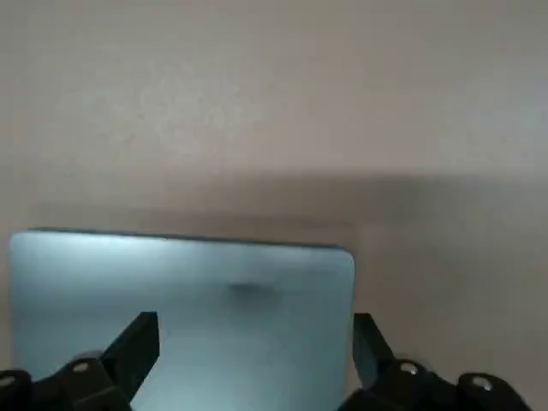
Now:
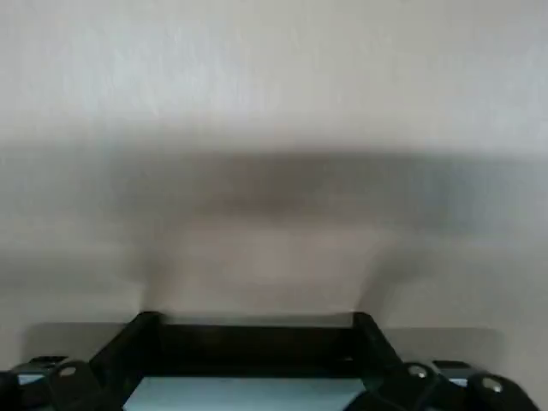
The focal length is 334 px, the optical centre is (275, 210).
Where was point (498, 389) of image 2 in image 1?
on the gripper
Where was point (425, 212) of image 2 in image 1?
[310, 300]
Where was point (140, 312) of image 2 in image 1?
on the gripper
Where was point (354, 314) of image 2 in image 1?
on the gripper
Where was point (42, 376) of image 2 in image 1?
on the gripper
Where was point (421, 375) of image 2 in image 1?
on the gripper
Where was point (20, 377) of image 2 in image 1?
on the gripper
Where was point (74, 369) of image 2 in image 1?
on the gripper
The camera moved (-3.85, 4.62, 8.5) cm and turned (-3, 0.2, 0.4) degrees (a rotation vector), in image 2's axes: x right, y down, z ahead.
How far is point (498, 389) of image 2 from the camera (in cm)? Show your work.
Match in image 1: it moves with the camera, so can't triangulate
Depth ≈ 8.6 cm
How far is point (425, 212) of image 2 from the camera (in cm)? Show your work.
Match in image 1: (310, 300)
Lens distortion: small
Without the rotation = (310, 300) rotated by (3, -0.2, -0.4) degrees = (309, 281)
Shift in x = 309 - 425 = -116 px
Pixels from centre = 309 - 275 = 34 px
Depth = (focal length * move right - pixels from centre * move ahead) / shift = (334 * (-3.85) - 34 * 8.5) / (-116) = (-1285.9 - 289) / (-116) = -1574.9 / (-116) = 13.6 cm
